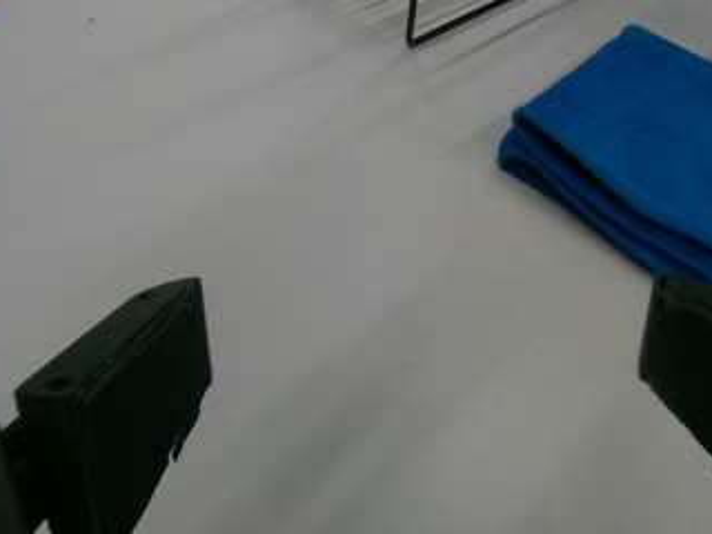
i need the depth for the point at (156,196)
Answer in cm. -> 21.6 centimeters.
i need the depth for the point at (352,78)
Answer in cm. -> 27.0 centimeters.
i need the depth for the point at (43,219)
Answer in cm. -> 20.7 centimeters.
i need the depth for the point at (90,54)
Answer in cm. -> 27.2 centimeters.
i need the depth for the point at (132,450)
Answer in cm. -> 6.9 centimeters.
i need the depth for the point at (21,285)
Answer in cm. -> 18.9 centimeters.
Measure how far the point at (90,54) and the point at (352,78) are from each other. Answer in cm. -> 14.6 centimeters.
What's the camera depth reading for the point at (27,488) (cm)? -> 5.9 centimeters.
